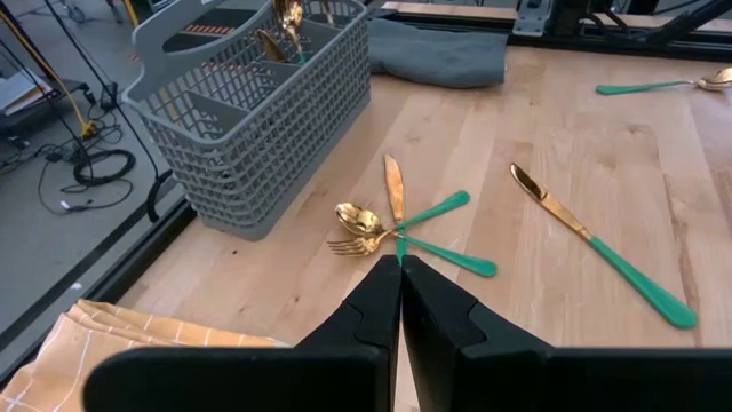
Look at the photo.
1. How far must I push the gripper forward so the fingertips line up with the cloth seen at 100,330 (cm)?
Roughly 14cm
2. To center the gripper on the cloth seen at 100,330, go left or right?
Left
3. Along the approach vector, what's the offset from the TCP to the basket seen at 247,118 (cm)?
Roughly 25cm
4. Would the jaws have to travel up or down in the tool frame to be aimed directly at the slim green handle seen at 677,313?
Down
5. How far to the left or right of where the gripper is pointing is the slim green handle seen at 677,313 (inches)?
10in right
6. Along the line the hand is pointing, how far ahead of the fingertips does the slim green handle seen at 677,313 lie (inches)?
Roughly 6in
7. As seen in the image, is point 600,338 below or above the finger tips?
Below
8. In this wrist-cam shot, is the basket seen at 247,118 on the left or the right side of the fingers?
Left
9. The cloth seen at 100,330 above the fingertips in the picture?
No
